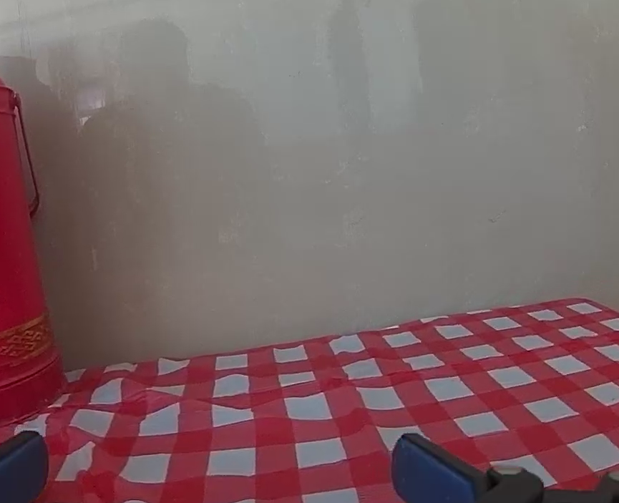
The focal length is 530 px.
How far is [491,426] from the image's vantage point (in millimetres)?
332

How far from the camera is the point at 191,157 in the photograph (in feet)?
1.728

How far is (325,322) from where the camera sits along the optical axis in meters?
0.566

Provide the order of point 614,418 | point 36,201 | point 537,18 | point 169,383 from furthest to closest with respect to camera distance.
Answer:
point 537,18 > point 36,201 > point 169,383 > point 614,418

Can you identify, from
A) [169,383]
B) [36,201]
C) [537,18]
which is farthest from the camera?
[537,18]

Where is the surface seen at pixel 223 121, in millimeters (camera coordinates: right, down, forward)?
(-84, -133, 528)

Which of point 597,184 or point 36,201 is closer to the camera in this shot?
point 36,201

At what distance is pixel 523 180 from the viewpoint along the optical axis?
0.584 m

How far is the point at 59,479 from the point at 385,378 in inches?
10.26

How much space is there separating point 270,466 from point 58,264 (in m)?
0.339

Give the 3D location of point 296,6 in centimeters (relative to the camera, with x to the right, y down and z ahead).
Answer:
(-0.5, -25.9, 52.4)

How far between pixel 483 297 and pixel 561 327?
0.368ft

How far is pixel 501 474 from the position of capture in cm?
8.9

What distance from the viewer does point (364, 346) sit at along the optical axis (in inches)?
19.69

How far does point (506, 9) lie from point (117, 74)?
0.446m

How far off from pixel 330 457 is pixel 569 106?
0.511 m

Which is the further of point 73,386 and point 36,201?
point 36,201

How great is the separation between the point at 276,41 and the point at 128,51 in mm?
152

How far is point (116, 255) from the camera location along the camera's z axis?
0.525 metres

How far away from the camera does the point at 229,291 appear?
0.547 m

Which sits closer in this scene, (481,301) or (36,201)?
(36,201)

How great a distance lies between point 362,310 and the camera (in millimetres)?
571

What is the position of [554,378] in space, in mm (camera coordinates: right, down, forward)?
(199, 94, 386)
